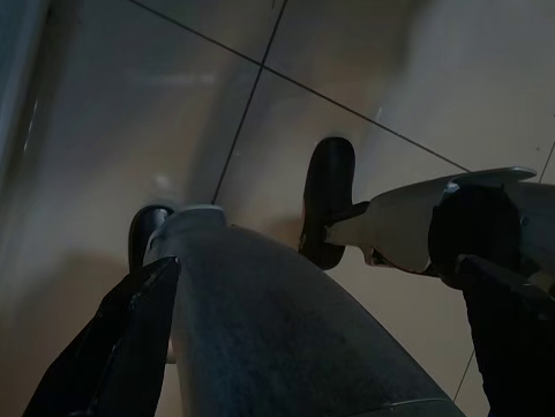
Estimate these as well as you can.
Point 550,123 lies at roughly 0.815 m from the camera.
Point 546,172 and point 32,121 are 0.780 m apart.
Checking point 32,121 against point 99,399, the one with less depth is point 99,399.
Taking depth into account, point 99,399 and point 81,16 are 0.557 m apart.
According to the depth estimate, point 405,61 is 0.691 m from the camera.
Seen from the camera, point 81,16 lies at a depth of 0.533 m.
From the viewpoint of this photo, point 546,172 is 0.792 m away.
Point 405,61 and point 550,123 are 0.326 m apart.
